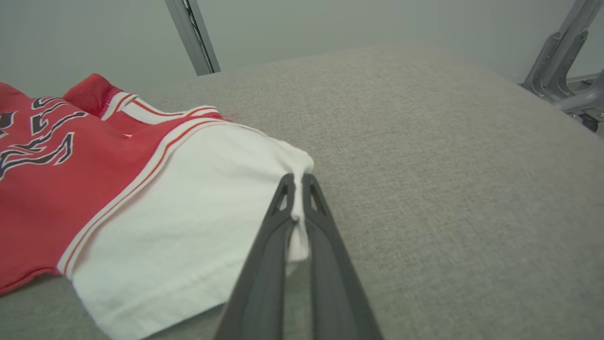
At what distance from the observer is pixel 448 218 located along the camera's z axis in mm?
136

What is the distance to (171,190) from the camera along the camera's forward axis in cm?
14.5

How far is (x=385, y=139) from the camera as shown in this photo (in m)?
0.186

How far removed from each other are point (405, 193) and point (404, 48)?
268mm

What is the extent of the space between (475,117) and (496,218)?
0.346 feet

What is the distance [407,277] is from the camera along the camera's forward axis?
0.117 m

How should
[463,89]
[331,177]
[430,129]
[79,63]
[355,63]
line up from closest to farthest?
[331,177], [430,129], [463,89], [355,63], [79,63]

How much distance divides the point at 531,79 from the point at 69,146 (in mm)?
1044

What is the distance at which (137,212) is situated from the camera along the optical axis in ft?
0.446

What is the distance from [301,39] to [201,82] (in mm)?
366

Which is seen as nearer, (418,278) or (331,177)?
(418,278)

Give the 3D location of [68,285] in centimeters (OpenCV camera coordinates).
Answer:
(-13.6, 6.9, 12.8)

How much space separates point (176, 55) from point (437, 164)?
0.630 meters

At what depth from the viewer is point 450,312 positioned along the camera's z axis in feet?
0.346

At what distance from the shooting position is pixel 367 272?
120 mm

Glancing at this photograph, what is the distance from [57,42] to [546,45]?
1.249 metres

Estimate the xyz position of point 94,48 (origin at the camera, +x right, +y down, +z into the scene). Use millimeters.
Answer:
(-484, -279, 519)

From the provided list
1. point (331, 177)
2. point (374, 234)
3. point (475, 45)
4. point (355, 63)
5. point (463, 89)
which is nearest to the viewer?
point (374, 234)

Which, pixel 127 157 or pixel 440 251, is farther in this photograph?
pixel 127 157

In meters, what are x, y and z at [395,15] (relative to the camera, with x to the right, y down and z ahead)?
(0.234, -0.374, 0.560)

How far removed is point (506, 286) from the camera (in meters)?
0.110

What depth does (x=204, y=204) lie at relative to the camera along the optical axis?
13.4 cm

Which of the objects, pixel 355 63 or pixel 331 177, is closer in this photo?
pixel 331 177
